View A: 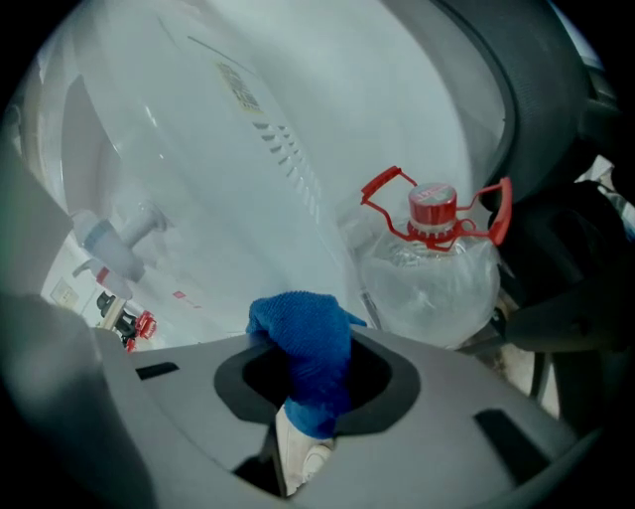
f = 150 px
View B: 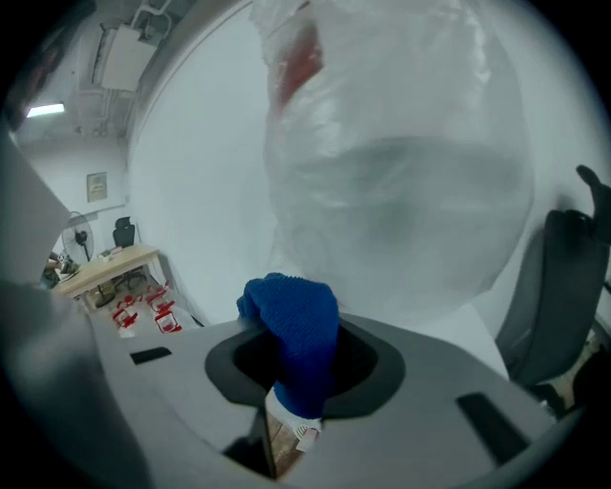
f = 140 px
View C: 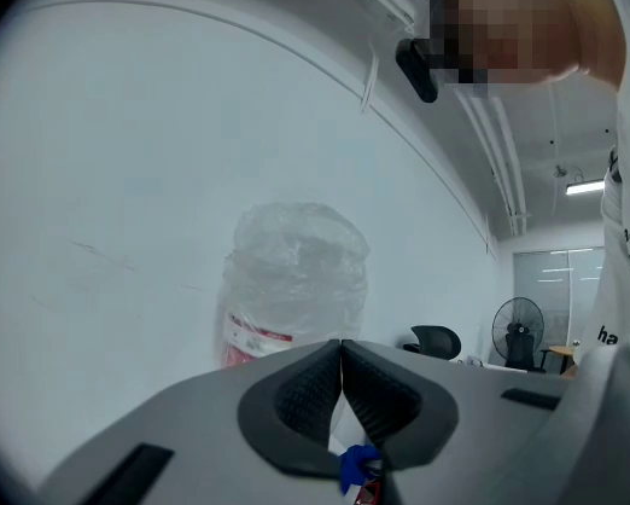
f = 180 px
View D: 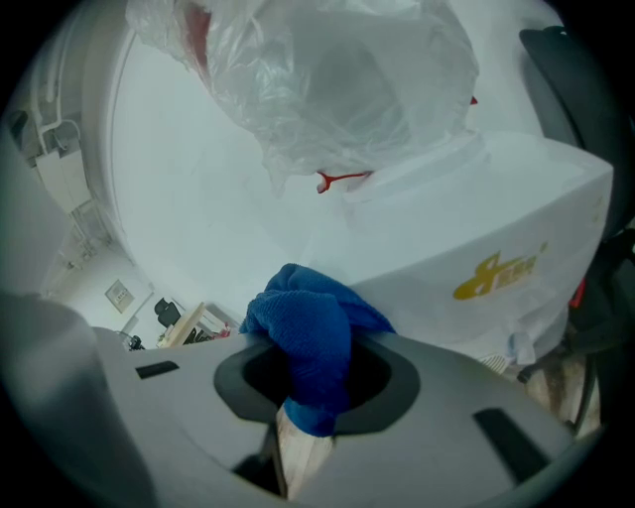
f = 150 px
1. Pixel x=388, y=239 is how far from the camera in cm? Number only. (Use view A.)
23.0
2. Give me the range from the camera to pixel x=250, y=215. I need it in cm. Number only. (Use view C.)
26.4
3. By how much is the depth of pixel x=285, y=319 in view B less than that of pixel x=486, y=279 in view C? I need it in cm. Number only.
169.6
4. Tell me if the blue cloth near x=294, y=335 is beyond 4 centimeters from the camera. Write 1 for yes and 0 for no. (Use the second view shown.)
1
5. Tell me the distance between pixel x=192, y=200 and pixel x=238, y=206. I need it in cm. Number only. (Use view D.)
23.4
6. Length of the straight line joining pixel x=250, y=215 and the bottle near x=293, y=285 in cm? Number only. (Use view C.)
12.2
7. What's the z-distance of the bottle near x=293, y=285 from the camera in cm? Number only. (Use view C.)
23.6
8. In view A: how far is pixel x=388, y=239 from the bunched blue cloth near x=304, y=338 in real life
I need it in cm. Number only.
21.4
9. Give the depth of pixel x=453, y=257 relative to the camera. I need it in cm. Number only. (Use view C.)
110.3
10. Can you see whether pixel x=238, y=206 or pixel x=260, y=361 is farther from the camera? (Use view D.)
pixel x=238, y=206
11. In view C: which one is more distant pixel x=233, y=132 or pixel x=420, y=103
pixel x=420, y=103
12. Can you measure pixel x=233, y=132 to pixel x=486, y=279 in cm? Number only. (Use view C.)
289.6
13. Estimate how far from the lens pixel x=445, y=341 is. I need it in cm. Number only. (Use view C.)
65.4
